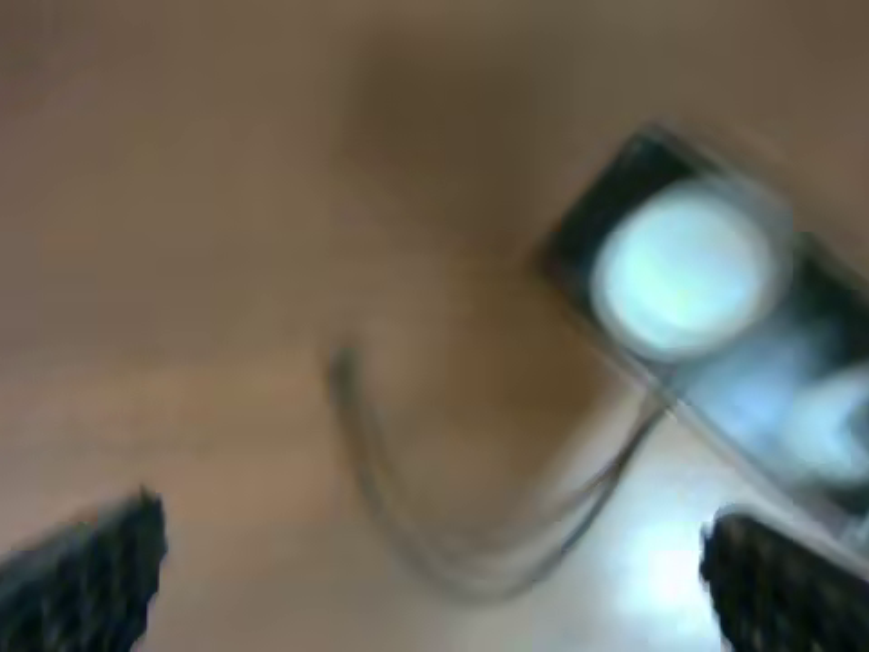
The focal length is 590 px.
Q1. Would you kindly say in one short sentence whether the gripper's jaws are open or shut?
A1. The gripper's jaws are open.

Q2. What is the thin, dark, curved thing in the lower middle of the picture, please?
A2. A wire or cable

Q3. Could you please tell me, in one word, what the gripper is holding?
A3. Nothing

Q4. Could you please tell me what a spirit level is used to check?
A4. Whether a surface is level

Q5. How far the fingers are from the spot at x=735, y=345? I need it in inches.
A5. The spot at x=735, y=345 is located 6.1 inches from the end effector's fingertips.

